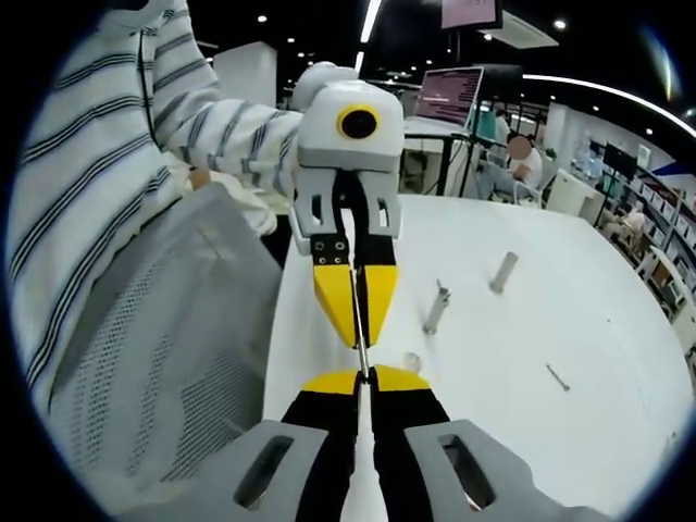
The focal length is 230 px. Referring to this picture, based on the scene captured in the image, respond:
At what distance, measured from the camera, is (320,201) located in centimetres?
15.0

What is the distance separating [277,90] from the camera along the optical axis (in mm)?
3927

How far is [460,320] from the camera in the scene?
267 millimetres

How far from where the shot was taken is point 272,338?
0.238 meters

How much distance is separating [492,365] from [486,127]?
6.125ft

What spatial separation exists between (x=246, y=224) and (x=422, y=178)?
2.467 meters

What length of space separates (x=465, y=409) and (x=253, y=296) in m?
0.276

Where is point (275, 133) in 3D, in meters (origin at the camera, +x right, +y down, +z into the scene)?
(-0.092, -0.146, 0.213)

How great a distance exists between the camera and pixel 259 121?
0.216 metres

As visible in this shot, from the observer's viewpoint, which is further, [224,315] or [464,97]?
[464,97]

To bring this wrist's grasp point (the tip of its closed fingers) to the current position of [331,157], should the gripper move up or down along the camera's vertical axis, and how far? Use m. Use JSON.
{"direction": "up", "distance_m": 0.138}

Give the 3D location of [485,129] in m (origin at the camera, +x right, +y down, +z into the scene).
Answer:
(0.996, -1.070, 1.383)

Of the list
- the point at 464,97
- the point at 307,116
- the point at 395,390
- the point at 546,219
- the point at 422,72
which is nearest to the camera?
the point at 395,390

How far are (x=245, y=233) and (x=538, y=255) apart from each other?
1.838 ft

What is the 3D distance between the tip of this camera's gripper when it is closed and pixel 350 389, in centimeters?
4.5

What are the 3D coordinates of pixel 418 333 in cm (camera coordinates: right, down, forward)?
(6.8, 7.7, 25.2)

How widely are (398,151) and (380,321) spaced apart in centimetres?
11.8

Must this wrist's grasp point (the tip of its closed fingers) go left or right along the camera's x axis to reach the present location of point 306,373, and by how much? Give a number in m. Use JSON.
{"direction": "left", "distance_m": 0.057}

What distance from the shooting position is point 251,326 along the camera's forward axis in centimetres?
25.1

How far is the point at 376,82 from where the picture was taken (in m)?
4.093

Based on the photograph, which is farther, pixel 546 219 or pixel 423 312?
pixel 546 219

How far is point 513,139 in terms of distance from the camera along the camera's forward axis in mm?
1509

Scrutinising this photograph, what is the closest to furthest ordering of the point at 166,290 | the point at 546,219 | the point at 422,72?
the point at 166,290
the point at 546,219
the point at 422,72

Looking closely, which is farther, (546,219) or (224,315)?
(546,219)

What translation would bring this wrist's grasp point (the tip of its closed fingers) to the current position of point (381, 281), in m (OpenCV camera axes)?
(0.009, -0.053, 0.006)

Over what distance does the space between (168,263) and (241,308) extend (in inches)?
4.13

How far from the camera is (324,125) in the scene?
127mm
